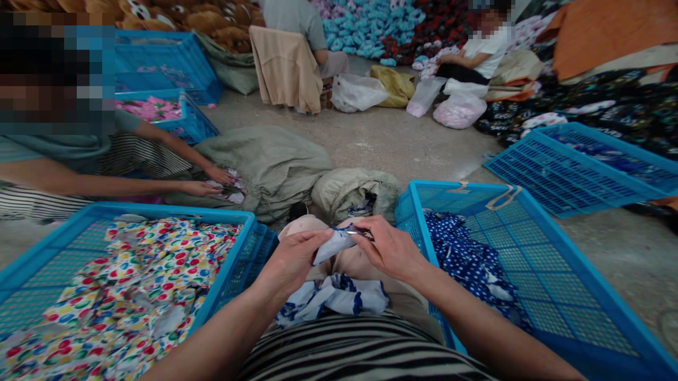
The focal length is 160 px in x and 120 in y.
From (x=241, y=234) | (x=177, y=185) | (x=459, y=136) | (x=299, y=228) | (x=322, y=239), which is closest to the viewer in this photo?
(x=322, y=239)

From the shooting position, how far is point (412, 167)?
1280mm

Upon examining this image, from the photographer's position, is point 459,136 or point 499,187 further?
point 459,136

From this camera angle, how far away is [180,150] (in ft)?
2.458

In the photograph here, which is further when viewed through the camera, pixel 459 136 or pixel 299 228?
pixel 459 136

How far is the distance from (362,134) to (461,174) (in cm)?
94.6

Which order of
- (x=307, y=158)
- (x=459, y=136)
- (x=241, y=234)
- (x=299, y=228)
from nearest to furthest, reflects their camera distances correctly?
(x=299, y=228), (x=241, y=234), (x=307, y=158), (x=459, y=136)

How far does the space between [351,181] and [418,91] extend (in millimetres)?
1739

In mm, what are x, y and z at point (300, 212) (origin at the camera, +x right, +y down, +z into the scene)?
(-248, 148, 945)

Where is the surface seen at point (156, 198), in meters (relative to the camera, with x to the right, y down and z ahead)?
(-1.027, 0.042, 0.900)

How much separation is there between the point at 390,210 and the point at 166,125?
3.803ft

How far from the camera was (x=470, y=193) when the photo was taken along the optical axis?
2.459 feet

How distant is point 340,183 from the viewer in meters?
0.794

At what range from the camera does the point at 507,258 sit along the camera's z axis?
28.24 inches

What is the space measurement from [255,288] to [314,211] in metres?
0.795

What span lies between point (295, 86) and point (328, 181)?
1.175 metres

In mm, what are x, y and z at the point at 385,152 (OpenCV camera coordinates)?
(353, -453, 1382)

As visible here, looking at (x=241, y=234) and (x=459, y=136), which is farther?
(x=459, y=136)

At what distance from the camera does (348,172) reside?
2.743 ft

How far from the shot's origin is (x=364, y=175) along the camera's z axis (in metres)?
0.812

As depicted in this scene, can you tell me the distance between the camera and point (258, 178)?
833 millimetres

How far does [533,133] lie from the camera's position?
104.9cm

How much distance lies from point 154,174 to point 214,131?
20.52 inches
